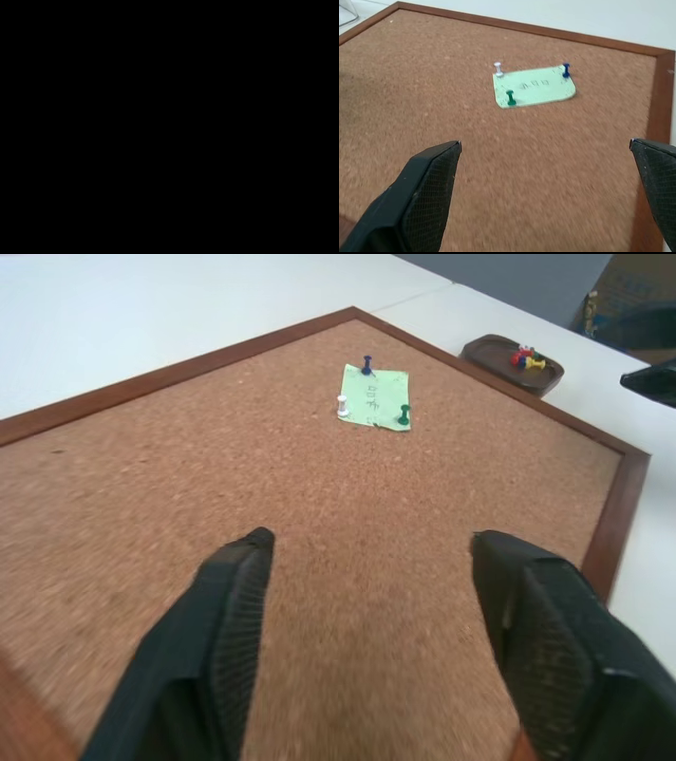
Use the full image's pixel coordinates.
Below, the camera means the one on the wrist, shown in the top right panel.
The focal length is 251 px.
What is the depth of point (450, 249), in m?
0.15
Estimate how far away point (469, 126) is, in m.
0.21
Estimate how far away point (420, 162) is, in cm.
7.6
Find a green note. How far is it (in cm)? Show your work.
Location: (535, 86)
Edges: (494, 91), (572, 82)
Size in pixels = sqrt((572 - 494)^2 + (91 - 82)^2) = 79 px
Actual size ≈ 7.5 cm
Depth = focal length * actual size / size in pixels = 251 * 7.5 / 79 = 23.8 cm
